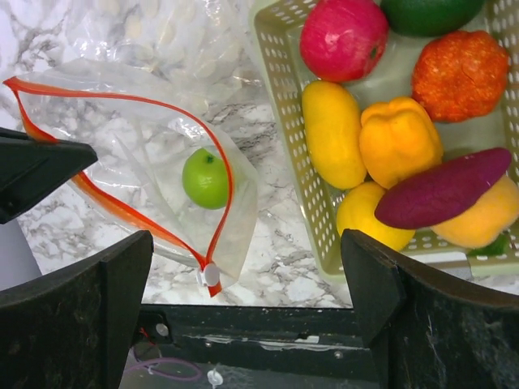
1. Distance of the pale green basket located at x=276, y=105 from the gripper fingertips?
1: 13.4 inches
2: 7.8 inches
2
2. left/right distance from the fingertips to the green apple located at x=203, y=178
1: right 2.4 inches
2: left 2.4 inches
2
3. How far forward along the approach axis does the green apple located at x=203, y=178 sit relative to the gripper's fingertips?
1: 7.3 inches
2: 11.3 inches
1
